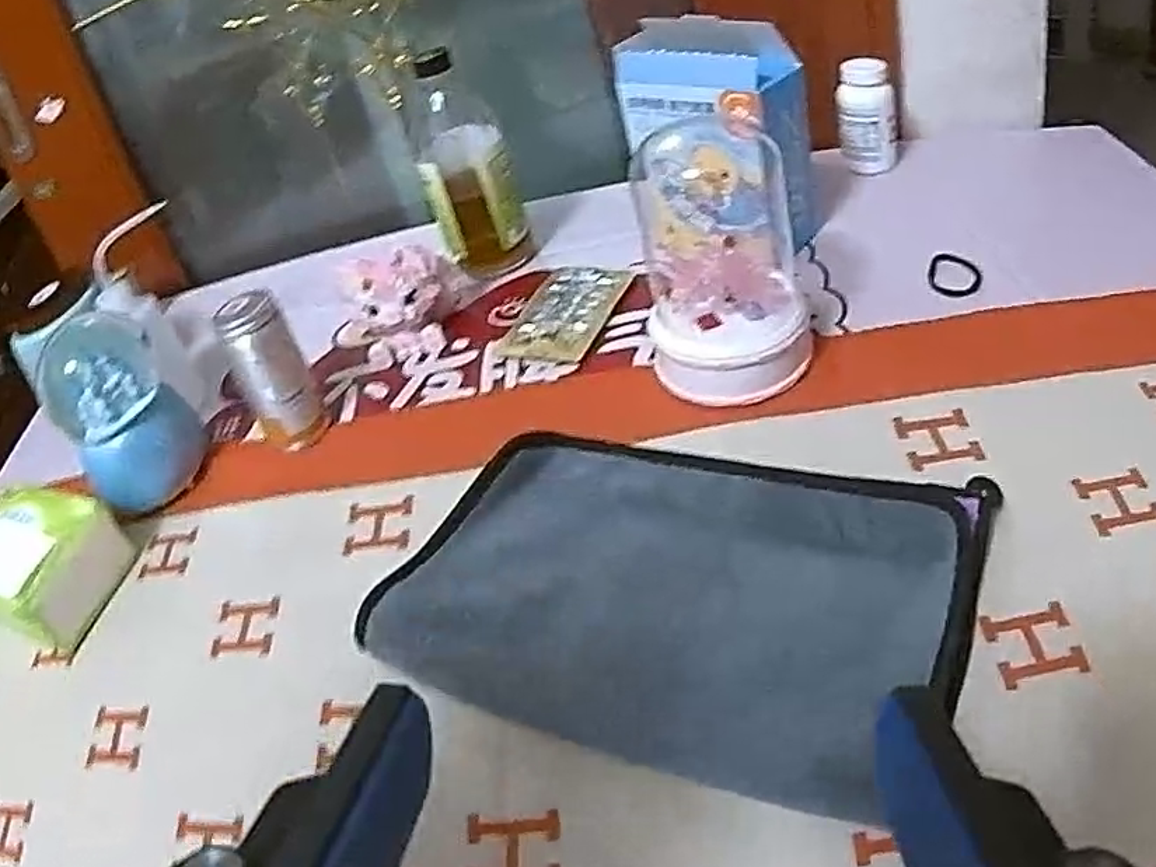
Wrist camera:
How wide should I open the fingers to get around the pink snow globe seen at (x=729, y=324)? -> Approximately 8.9 cm.
how long is the pink snow globe seen at (x=729, y=324) -> Looks like 17.8 cm.
How far would I have to move to get from the blue carton seen at (x=683, y=63) to the pink snow globe seen at (x=729, y=324) in a straight line? -> Around 20.2 cm, point to point.
Estimate how far from the lens the pink snow globe seen at (x=729, y=324) is. -> 53.1 cm.
